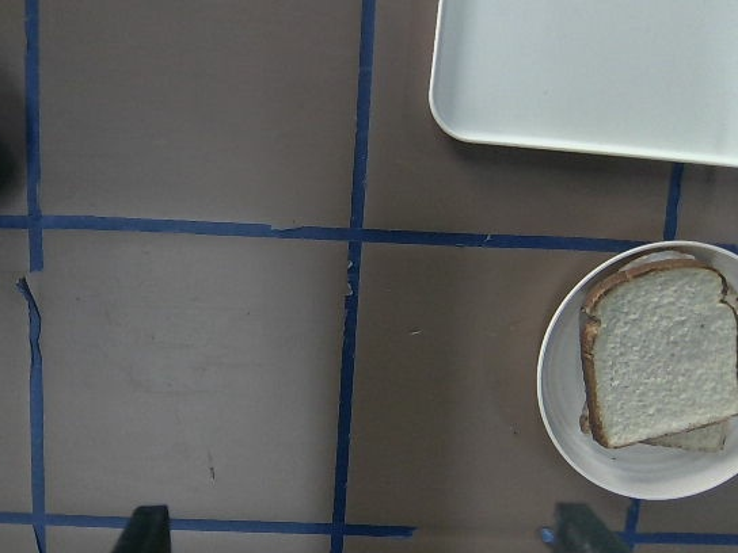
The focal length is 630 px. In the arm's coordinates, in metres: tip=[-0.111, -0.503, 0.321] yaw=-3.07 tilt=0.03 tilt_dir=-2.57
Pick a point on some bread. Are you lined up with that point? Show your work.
Bread: at (661, 325)
Going straight down, the gripper lands at: (315, 327)
Gap right in the image ~ 0.246 m
Gap up in the image ~ 0.003 m
Image right, in the arm's axes = (cos(yaw), sin(yaw)) = (cos(-3.07), sin(-3.07)) = (-0.997, -0.072)
Image up, in the arm's axes = (-sin(yaw), cos(yaw)) = (0.072, -0.997)
Move = gap right * image right + gap up * image up = 0.246 * (-0.997, -0.072) + 0.003 * (0.072, -0.997) = (-0.245, -0.021) m
Target = tip + move = (-0.111, -0.503) + (-0.245, -0.021) = (-0.356, -0.524) m
Distance to move = sqrt((-0.245)**2 + (-0.021)**2) = 0.246 m
Lined up (within 0.02 m)? 0.246 >= 0.02, so no
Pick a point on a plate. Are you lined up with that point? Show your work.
Plate: at (639, 469)
Going straight down, the gripper lands at: (315, 327)
Gap right in the image ~ 0.257 m
Gap up in the image ~ -0.120 m
Image right, in the arm's axes = (cos(yaw), sin(yaw)) = (cos(-3.07), sin(-3.07)) = (-0.997, -0.072)
Image up, in the arm's axes = (-sin(yaw), cos(yaw)) = (0.072, -0.997)
Move = gap right * image right + gap up * image up = 0.257 * (-0.997, -0.072) + (-0.120) * (0.072, -0.997) = (-0.265, 0.101) m
Target = tip + move = (-0.111, -0.503) + (-0.265, 0.101) = (-0.376, -0.402) m
Distance to move = sqrt((-0.265)**2 + 0.101**2) = 0.284 m
Lined up (within 0.02 m)? 0.284 >= 0.02, so no
